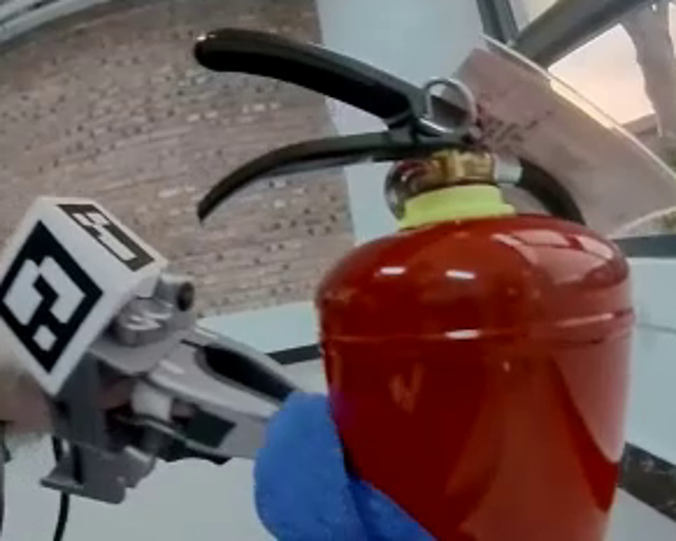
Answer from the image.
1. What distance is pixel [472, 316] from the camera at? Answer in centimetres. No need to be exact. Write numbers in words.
Nine centimetres.
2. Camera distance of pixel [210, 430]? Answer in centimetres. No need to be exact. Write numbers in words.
Fifteen centimetres.
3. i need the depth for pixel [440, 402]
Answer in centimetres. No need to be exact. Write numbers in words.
Nine centimetres.
